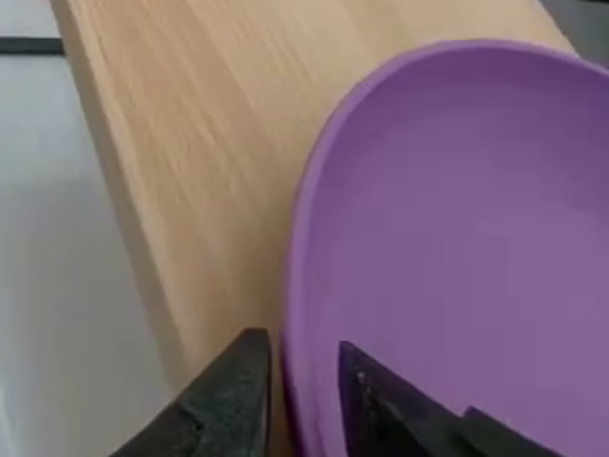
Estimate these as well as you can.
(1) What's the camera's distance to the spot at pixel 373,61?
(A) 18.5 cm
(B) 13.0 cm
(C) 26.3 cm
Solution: (A) 18.5 cm
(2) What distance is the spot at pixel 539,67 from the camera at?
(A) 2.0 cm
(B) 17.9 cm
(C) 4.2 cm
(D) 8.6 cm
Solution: (B) 17.9 cm
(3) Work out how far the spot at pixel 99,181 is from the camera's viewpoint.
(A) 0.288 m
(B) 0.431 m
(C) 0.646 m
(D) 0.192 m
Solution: (A) 0.288 m
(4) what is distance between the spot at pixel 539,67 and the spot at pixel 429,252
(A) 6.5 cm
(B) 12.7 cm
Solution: (A) 6.5 cm
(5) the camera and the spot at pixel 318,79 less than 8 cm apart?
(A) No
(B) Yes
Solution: (A) No
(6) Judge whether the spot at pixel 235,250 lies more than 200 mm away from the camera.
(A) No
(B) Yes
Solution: (A) No
